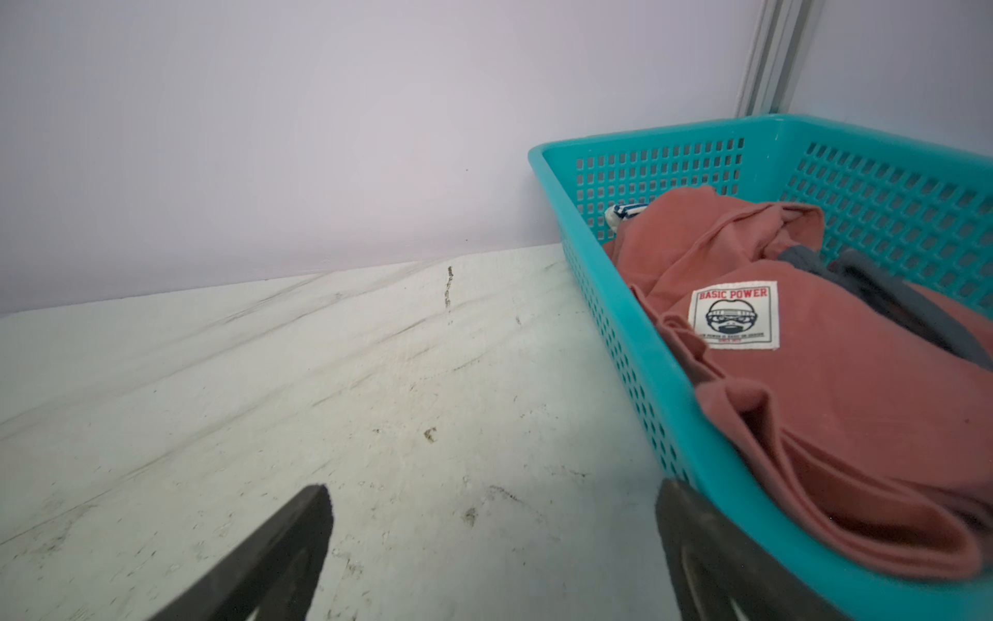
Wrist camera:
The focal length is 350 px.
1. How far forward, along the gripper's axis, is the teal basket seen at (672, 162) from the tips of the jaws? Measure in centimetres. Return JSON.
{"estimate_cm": 30.2}
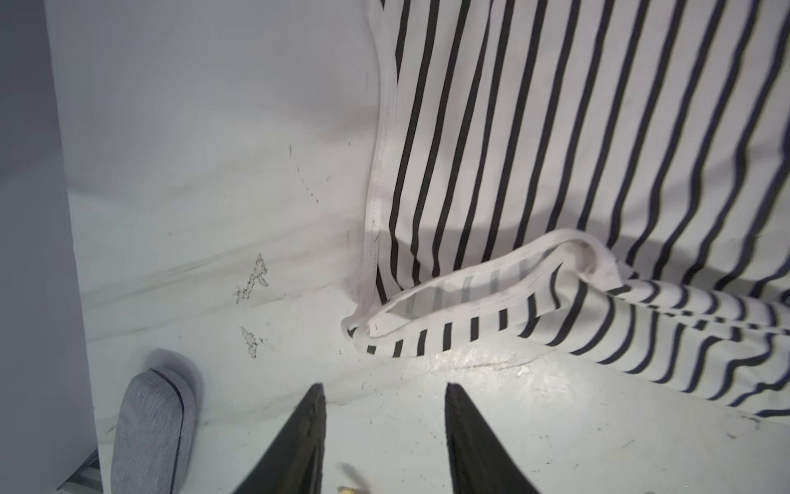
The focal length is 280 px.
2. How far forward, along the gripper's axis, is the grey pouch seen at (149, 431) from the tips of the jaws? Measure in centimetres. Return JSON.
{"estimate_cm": 8.3}
